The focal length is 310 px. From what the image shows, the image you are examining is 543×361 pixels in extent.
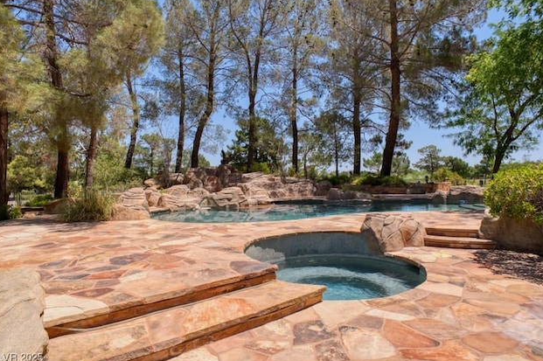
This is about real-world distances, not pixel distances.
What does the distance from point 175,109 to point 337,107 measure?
887cm

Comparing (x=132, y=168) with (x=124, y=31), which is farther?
(x=132, y=168)

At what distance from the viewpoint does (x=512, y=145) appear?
14.0 metres

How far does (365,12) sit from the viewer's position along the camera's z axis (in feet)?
46.5

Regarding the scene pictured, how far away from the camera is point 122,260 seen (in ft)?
10.9

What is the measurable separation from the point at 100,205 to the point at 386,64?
13.2 meters

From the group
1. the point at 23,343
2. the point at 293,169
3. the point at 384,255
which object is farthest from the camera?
the point at 293,169

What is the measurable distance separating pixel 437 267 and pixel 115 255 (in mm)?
3640

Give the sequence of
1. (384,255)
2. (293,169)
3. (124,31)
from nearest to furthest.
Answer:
(384,255) → (124,31) → (293,169)

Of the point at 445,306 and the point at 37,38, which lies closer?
the point at 445,306

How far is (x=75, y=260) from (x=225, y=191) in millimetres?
9116

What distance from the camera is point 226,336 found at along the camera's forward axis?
216 centimetres

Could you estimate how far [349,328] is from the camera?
7.26ft

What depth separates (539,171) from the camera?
12.5ft

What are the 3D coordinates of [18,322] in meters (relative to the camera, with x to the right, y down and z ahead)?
(-1.20, 0.68, 1.49)

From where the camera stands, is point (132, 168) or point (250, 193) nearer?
point (250, 193)

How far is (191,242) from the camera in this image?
4.30 metres

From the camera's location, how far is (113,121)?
13.1m

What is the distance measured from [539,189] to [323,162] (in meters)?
15.4

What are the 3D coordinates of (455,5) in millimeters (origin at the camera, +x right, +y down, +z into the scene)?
(7362, -7007, 12557)

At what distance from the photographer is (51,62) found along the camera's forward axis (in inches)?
319

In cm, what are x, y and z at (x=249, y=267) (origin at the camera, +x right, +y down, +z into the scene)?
(-21, 84, 301)

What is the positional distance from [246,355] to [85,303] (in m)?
1.18
